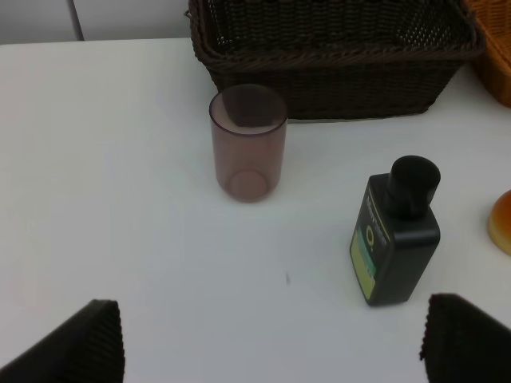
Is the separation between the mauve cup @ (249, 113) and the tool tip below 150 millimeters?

no

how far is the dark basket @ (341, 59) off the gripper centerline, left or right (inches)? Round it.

right by 3 inches

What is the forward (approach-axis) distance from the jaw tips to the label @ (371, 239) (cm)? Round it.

approximately 23 centimeters

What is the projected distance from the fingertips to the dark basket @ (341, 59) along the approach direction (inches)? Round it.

approximately 15 inches

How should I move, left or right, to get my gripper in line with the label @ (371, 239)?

right

